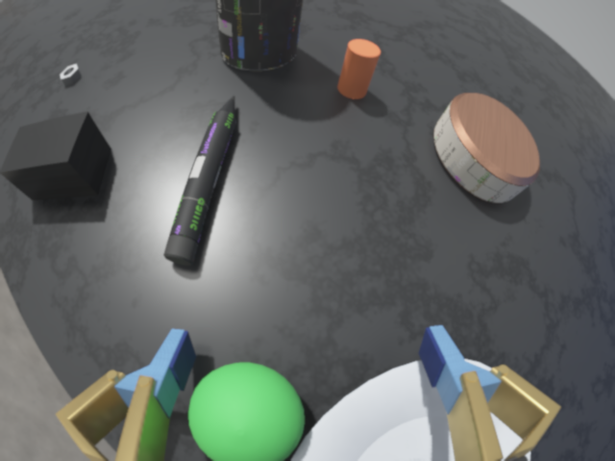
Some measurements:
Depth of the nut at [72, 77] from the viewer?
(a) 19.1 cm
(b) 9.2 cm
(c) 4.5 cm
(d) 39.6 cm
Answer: a
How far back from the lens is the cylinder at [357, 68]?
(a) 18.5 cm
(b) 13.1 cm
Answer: a
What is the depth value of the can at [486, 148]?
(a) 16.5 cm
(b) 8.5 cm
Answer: a
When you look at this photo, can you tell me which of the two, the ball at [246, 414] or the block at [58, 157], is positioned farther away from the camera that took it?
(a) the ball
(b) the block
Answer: b
